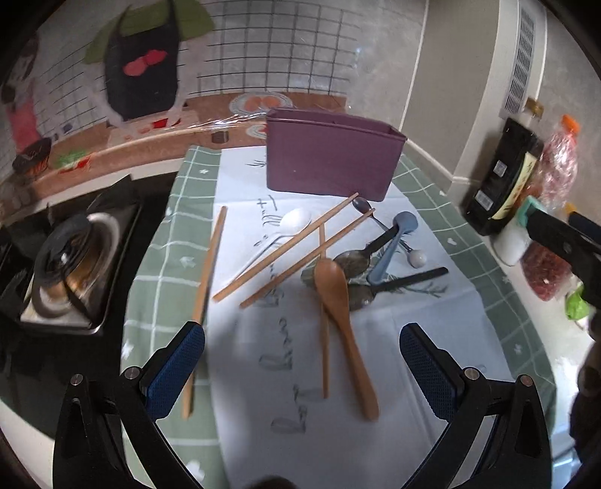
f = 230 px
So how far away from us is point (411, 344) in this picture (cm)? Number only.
9.2
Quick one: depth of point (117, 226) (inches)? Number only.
9.2
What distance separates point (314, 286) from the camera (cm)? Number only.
22.2
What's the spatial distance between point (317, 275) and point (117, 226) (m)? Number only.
0.264
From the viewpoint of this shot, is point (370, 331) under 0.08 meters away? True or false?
false
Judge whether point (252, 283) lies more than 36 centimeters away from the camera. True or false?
false
